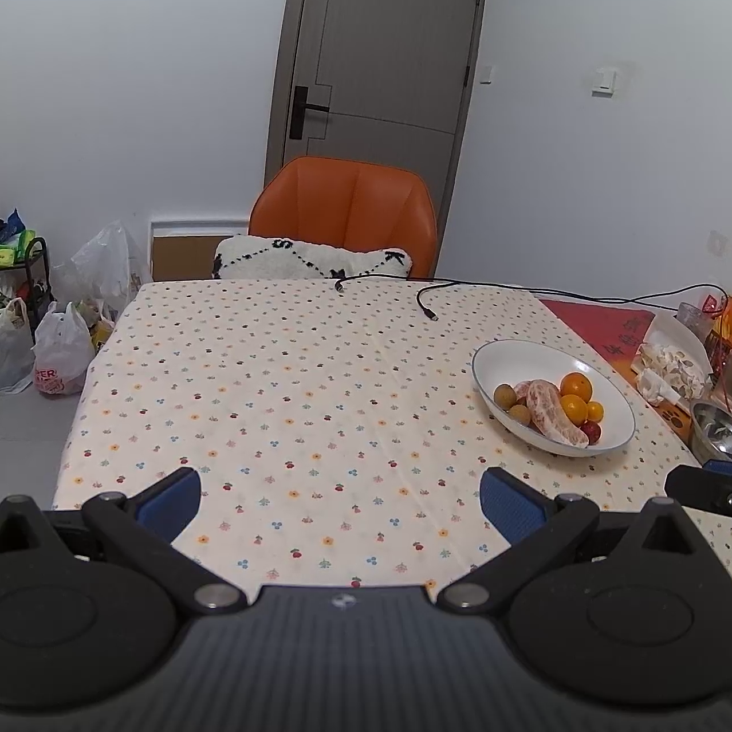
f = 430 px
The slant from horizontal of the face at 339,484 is 0 deg.
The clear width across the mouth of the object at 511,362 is 0.194 m.
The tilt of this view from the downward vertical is 58 deg.
